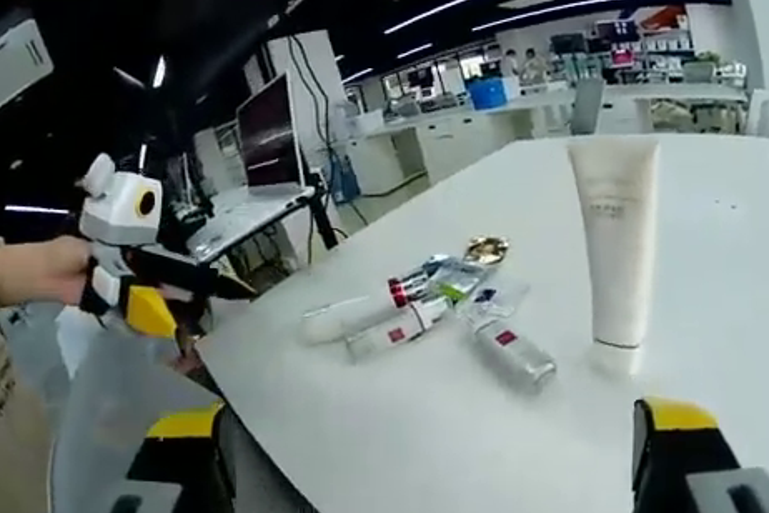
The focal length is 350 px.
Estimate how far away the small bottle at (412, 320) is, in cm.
38.2
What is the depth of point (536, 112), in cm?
295.5
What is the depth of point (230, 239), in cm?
54.2
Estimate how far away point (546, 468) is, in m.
0.198
